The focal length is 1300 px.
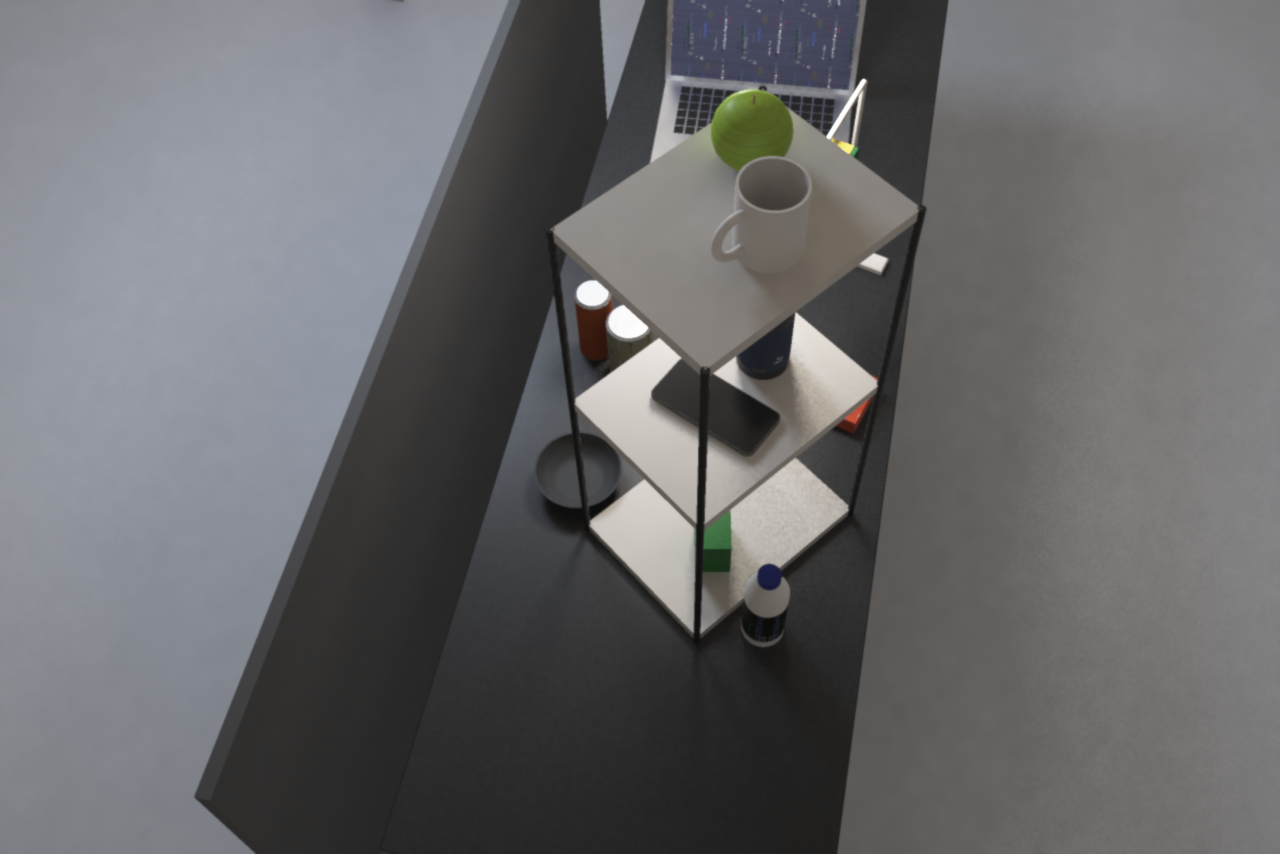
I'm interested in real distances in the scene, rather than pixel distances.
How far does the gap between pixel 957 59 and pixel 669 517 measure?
200.3 cm

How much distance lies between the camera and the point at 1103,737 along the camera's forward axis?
2.358 meters

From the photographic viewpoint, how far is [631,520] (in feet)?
5.862

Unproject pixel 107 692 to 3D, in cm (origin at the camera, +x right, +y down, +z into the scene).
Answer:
(-100.7, 50.2, 245.1)

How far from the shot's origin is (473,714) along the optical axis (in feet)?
5.448

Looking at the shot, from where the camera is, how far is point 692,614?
1.710 metres

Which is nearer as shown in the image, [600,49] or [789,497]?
[789,497]

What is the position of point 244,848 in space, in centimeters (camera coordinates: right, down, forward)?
(-69.9, 74.5, 229.0)

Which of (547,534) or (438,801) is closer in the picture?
(438,801)

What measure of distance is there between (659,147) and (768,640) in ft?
2.940

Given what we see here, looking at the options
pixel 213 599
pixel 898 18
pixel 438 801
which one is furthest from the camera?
pixel 213 599

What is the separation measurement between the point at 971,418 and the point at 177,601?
165.8 cm

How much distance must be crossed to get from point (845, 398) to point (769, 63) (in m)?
0.899

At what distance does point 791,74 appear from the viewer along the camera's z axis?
2.209 meters

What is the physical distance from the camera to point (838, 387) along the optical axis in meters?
1.528

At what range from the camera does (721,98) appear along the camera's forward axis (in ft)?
7.283

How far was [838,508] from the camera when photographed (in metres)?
1.789
